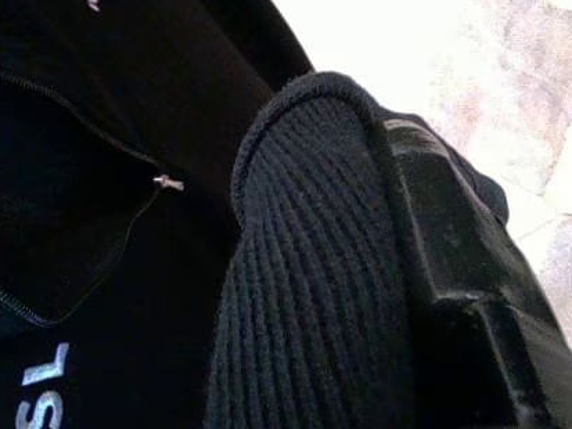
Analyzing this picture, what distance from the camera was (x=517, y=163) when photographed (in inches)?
26.63

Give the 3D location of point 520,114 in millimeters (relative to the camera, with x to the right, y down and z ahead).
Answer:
(297, -128, 691)

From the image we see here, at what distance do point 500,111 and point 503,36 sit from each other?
4.33 inches

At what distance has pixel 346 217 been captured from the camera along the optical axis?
0.062 metres

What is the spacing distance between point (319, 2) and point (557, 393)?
837 mm

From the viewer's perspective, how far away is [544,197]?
25.84 inches

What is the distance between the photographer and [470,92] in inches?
28.26

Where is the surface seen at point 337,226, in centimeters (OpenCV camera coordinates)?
(0.6, 0.1, 6.2)

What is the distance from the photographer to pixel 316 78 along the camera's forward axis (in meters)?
0.078

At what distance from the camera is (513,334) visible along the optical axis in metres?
0.071

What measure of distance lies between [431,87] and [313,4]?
0.236 m

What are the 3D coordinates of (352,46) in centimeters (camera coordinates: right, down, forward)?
(9.6, -24.5, 79.3)

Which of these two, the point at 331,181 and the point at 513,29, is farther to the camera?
the point at 513,29

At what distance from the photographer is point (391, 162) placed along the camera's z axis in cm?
6.9

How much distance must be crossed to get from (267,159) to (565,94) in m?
0.719

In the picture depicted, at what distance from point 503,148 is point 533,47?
0.484 ft

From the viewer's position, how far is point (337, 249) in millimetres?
61

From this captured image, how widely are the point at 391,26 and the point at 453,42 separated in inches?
3.67

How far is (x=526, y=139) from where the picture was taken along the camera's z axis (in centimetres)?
68.0
